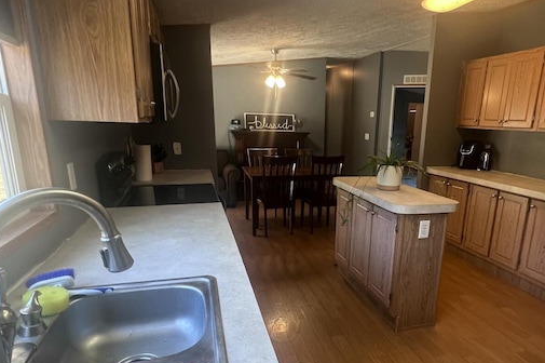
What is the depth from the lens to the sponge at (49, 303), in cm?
98.0
